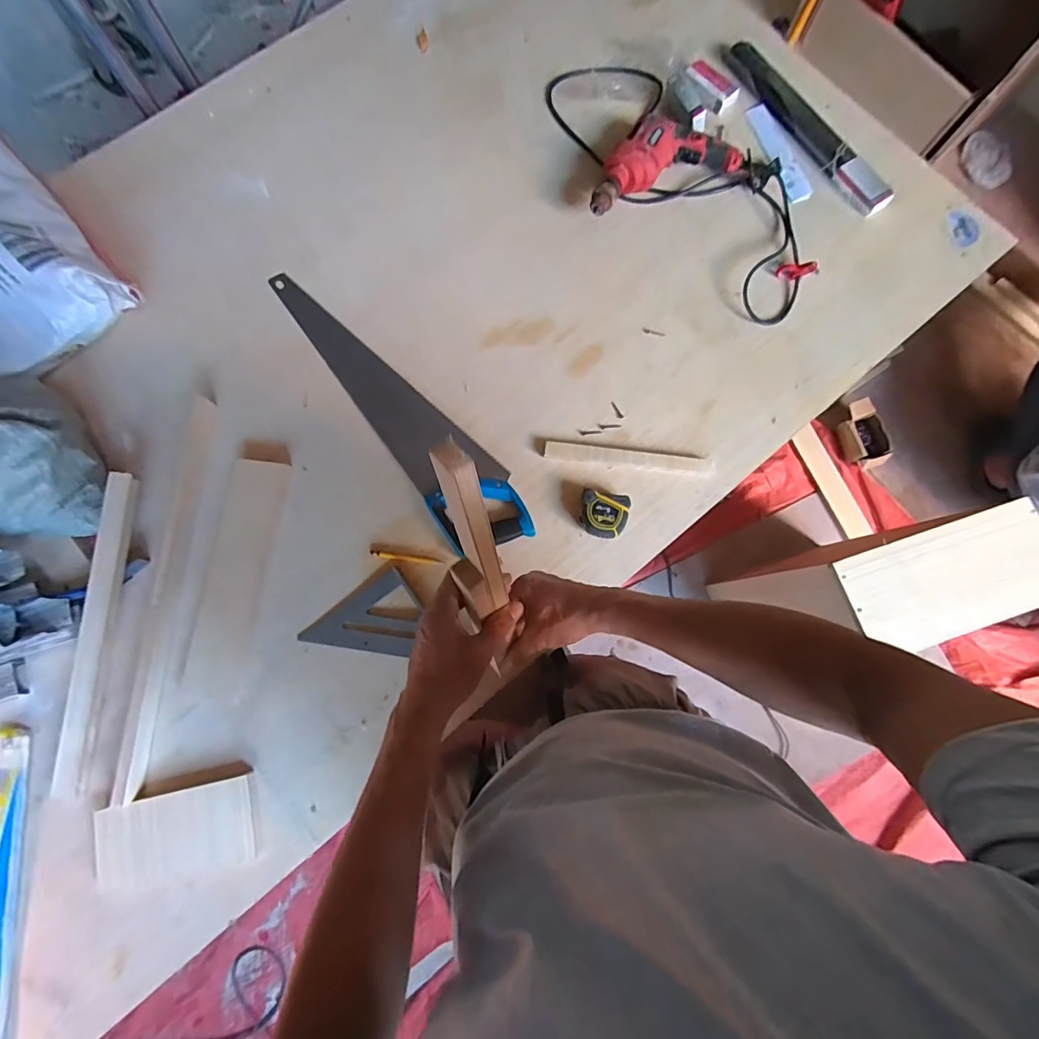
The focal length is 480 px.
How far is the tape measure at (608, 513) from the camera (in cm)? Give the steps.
Edges: (580, 513), (629, 513)
Real size across the view ~ 7.6 cm
Apparent size = 629 - 580 = 49 px
Distance = focal length * real size / apparent size = 480 * 7.6 / 49 = 74.4 cm
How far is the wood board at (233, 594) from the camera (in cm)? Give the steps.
Edges: (264, 460), (204, 700)
Real size across the view ~ 37.8 cm
Apparent size = sqrt((264 - 204)**2 + (700 - 460)**2) = 247 px
Distance = focal length * real size / apparent size = 480 * 37.8 / 247 = 73.5 cm
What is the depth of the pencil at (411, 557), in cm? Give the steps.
Edges: (370, 553), (443, 562)
Real size across the view ~ 11.5 cm
Apparent size = sqrt((443 - 370)**2 + (562 - 553)**2) = 74 px
Distance = focal length * real size / apparent size = 480 * 11.5 / 74 = 74.6 cm
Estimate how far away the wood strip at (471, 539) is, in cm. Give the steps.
Edges: (443, 442), (488, 616)
Real size across the view ~ 15.3 cm
Apparent size = sqrt((488 - 443)**2 + (616 - 442)**2) = 180 px
Distance = focal length * real size / apparent size = 480 * 15.3 / 180 = 40.8 cm
